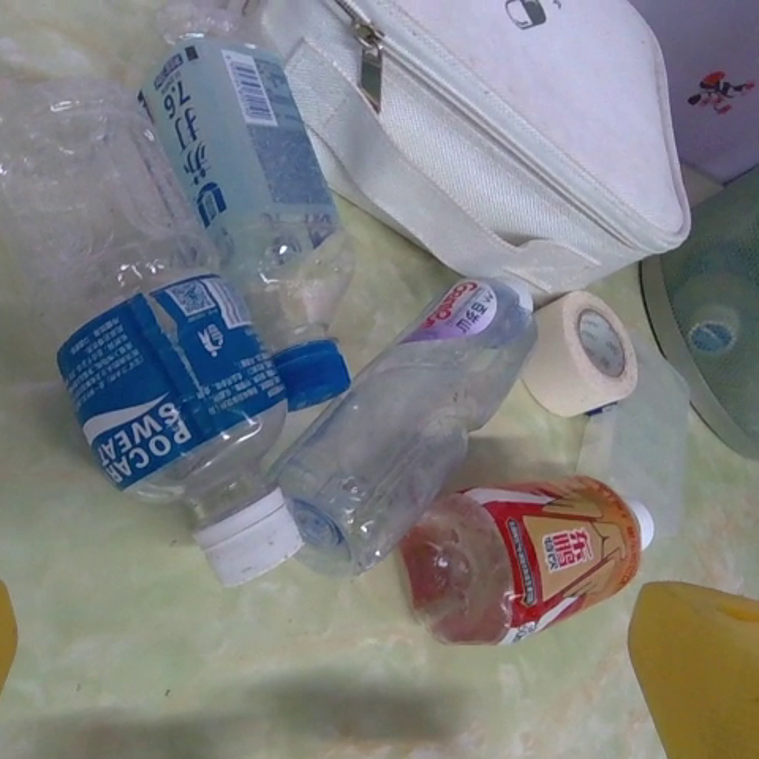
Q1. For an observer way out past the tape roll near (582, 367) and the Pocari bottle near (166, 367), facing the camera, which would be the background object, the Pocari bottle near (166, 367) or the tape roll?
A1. the Pocari bottle

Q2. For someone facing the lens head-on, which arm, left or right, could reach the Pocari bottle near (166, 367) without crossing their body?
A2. right

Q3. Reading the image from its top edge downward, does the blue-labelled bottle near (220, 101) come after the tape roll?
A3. no

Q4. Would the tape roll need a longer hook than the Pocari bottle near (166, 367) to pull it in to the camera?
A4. yes

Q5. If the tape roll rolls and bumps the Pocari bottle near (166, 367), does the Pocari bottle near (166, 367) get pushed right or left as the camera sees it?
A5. left

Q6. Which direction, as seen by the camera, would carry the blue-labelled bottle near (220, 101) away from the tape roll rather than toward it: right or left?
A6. left

